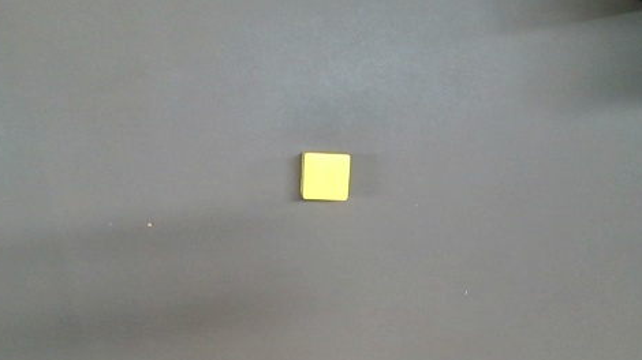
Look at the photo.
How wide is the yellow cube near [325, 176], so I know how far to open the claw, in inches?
roughly 2.2 in
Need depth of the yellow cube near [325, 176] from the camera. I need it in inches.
roughly 22.6 in
